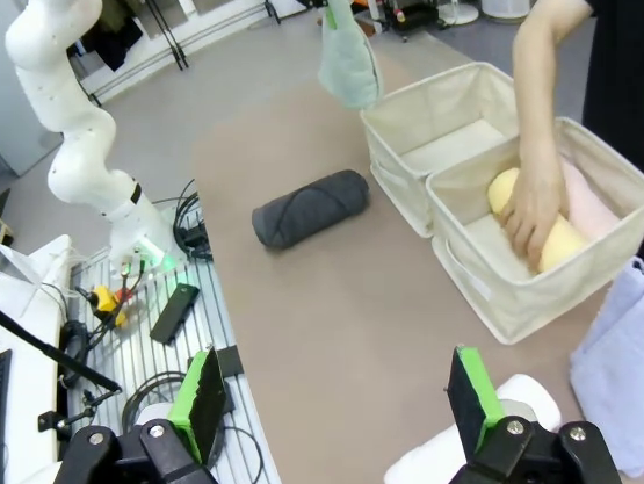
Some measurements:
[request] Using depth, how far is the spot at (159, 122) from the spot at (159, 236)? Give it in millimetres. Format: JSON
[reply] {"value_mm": 2472}
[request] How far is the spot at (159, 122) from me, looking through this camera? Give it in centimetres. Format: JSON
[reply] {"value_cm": 311.8}
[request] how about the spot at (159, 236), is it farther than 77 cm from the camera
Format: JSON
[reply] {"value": true}
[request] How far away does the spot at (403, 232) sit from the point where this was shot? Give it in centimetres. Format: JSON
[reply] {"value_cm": 70.0}
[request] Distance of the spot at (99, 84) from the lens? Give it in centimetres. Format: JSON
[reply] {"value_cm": 368.4}
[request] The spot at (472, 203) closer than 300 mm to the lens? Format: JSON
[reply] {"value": false}
